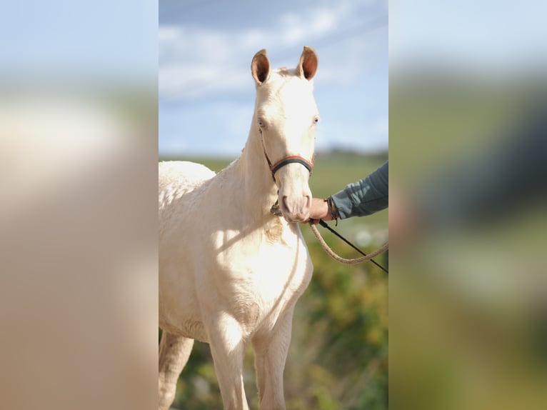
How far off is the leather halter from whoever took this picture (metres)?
3.11 meters
